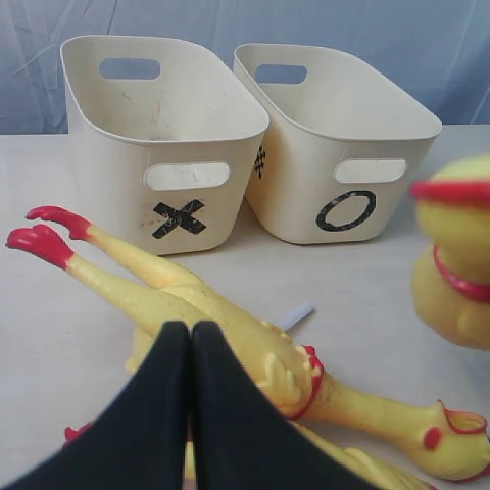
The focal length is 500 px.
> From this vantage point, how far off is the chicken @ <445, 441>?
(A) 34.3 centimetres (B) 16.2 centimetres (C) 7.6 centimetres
A
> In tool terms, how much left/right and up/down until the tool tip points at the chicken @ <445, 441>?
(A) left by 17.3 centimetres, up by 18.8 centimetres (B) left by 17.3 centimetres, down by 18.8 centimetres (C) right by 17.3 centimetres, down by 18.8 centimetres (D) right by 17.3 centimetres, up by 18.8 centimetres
C
